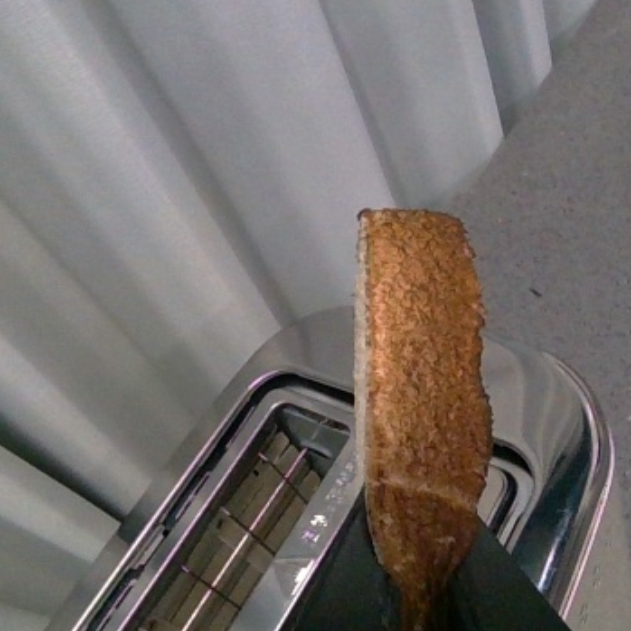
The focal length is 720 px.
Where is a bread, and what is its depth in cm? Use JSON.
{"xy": [420, 396], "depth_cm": 8.5}
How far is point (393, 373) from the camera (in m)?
0.086
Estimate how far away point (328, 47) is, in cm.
43.0
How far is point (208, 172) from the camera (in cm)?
46.0
